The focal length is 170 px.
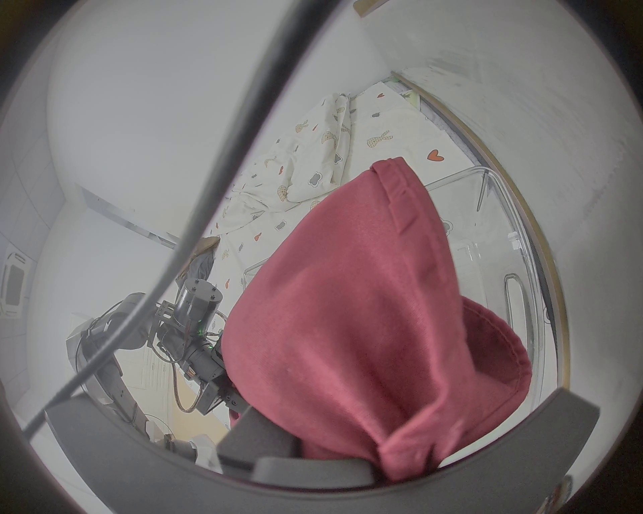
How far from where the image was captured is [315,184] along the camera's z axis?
461 millimetres

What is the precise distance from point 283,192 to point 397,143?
38.6 cm

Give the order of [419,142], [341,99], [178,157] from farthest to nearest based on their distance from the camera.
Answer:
[178,157]
[341,99]
[419,142]

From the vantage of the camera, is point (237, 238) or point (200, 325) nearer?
point (200, 325)

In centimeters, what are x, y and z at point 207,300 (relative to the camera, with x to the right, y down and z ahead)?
(-15.4, 5.8, 20.7)

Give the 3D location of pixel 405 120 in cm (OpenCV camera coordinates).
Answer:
(27.1, -44.0, 43.2)

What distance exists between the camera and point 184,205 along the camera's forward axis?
1358 millimetres

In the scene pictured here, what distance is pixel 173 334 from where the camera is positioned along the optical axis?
19.1cm

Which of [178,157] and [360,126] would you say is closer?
[360,126]

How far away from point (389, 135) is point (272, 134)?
74.7 cm

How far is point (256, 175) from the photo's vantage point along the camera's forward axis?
869 millimetres

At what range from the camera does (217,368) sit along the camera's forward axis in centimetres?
19.4

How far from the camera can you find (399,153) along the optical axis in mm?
396

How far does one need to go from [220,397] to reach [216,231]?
106.7 cm

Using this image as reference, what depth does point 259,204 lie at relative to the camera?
2.138 ft

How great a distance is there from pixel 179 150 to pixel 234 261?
1005 mm

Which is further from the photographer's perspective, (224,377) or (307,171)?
(307,171)

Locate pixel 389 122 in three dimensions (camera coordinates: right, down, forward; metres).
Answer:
(0.232, -0.456, 0.474)

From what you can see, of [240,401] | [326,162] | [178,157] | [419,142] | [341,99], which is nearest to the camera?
[240,401]

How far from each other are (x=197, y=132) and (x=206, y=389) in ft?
4.329

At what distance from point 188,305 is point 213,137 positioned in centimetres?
117.4

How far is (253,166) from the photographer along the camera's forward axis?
3.179 ft

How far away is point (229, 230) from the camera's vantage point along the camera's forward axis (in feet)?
2.929
